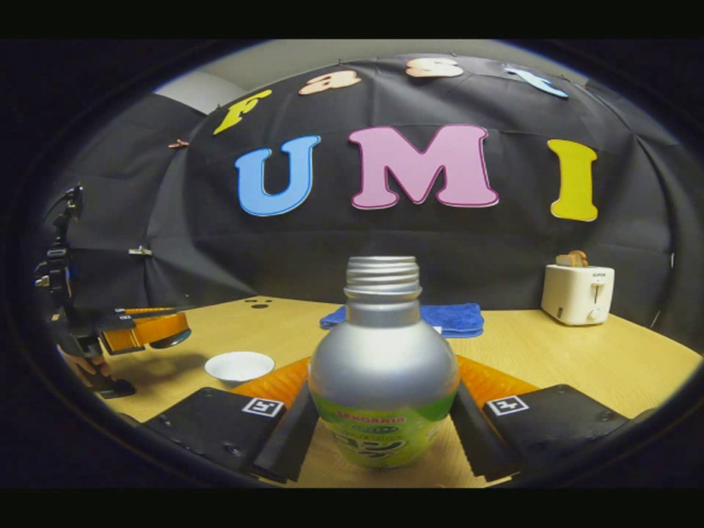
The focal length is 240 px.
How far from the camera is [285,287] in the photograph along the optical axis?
758 millimetres

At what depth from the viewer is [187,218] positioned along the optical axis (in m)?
0.776

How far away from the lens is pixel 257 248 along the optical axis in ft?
2.408

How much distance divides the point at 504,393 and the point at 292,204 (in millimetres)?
681

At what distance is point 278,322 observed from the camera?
0.564m

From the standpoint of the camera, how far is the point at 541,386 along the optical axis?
7.00 inches

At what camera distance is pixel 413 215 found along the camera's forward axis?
1.845 feet

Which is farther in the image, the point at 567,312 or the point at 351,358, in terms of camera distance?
the point at 567,312

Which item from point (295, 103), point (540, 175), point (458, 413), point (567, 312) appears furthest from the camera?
point (295, 103)

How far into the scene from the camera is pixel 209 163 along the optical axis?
72.5 cm

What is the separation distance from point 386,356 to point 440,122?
65.4 cm

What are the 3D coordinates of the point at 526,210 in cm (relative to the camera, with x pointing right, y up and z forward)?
(42.8, 15.7, 44.7)

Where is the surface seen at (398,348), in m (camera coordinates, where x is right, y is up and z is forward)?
(0.016, -0.034, 0.076)

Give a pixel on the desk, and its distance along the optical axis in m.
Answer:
(572, 358), 0.207 m

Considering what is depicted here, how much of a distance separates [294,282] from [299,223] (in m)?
0.216

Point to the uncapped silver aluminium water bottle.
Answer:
[382,366]

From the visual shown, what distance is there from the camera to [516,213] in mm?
460

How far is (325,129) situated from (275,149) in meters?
0.179

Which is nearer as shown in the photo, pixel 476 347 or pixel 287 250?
pixel 476 347
